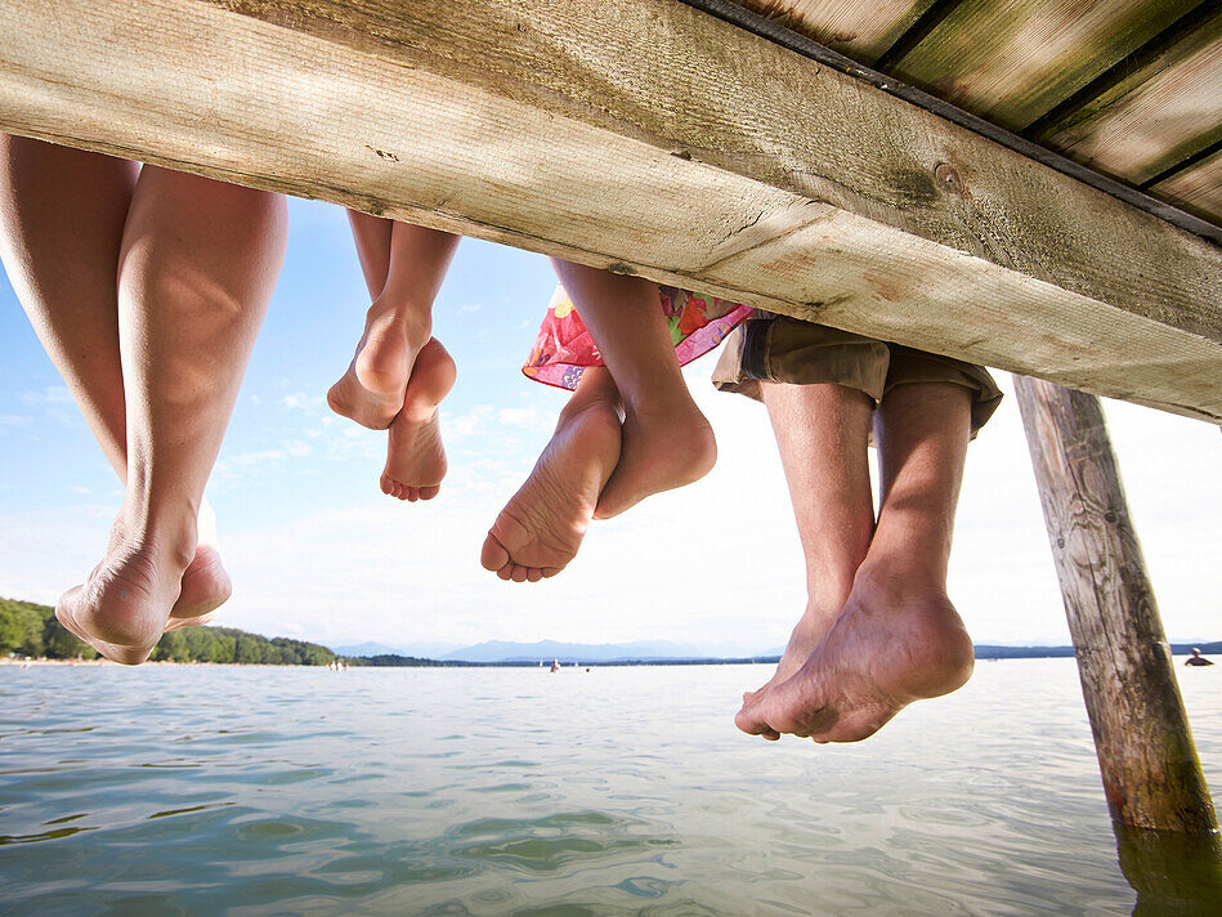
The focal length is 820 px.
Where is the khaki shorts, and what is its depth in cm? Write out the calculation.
Position in the image: (838, 363)
Endpoints: (723, 349), (1001, 392)
Span in pixels = √((1001 − 723)² + (392 − 349)²) = 281 px
Real span ≈ 30.0 cm
Depth = focal length × real span ÷ span in pixels = 820 × 30.0 ÷ 281 = 87.5 cm
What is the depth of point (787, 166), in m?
0.520
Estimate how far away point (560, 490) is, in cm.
105.6
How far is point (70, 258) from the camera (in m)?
0.763
